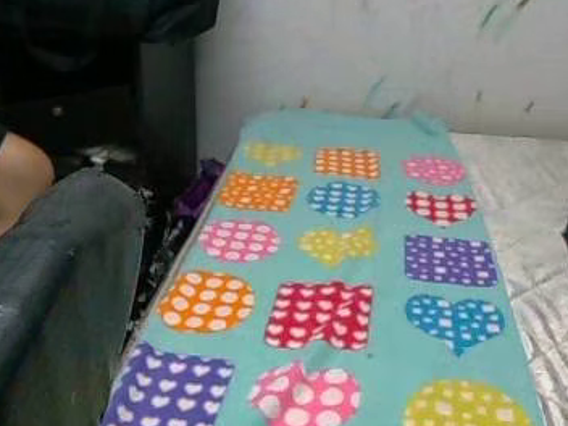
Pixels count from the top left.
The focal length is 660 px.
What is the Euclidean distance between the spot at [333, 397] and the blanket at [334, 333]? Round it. 11 centimetres
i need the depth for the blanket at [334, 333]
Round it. 76 centimetres
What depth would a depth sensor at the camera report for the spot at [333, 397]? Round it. 66 centimetres
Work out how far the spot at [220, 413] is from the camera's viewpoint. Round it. 63 centimetres
